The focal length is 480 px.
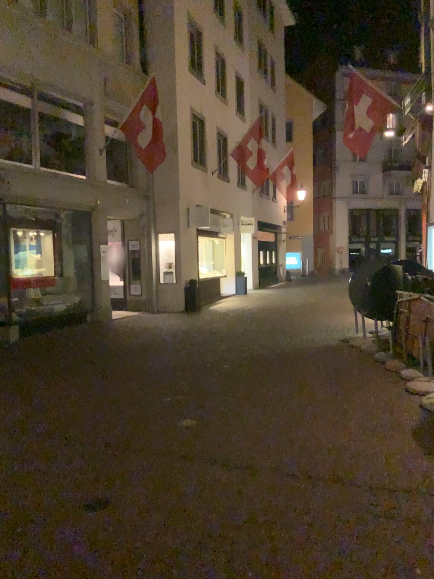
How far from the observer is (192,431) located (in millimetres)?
4105

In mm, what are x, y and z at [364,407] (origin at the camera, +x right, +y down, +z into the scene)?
(1316, 1103, 4297)

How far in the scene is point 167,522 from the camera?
109 inches

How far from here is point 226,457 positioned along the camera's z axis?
3.55 metres

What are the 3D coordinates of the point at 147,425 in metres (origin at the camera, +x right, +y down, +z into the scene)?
(-0.63, 1.29, 4.38)

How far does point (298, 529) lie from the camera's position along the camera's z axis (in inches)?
102

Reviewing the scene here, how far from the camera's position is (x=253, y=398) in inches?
191

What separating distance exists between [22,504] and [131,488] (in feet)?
2.30

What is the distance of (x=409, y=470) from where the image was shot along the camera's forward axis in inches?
121

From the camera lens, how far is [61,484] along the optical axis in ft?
11.1

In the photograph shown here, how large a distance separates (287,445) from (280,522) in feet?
3.29

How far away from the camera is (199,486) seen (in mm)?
3146

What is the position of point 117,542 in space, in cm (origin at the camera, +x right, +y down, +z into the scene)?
(-54, 141, 263)

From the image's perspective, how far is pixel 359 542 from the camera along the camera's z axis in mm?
2414
